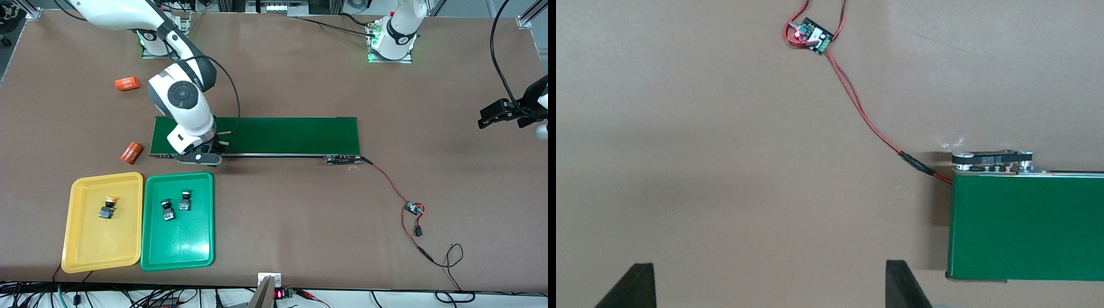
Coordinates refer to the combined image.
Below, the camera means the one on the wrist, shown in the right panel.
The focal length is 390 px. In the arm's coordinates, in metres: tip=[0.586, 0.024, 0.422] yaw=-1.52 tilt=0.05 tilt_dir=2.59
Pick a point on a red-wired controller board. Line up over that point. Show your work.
Red-wired controller board: at (812, 35)
Spot straight below the gripper: (798, 127)
Error right in the image ≈ 0.024 m
Error up in the image ≈ 0.134 m
Image right, in the arm's axes = (cos(yaw), sin(yaw)) = (cos(-1.52), sin(-1.52)) = (0.051, -0.999)
Image up, in the arm's axes = (-sin(yaw), cos(yaw)) = (0.999, 0.051)
Move = error right · image right + error up · image up = 0.024 · (0.051, -0.999) + 0.134 · (0.999, 0.051) = (0.135, -0.017) m
New position = tip + move = (0.586, 0.024) + (0.135, -0.017) = (0.721, 0.007) m
Distance to move = √(0.135² + (-0.017)²) = 0.136 m
Lined up already (within 0.02 m)? 0.136 ≥ 0.02, so no
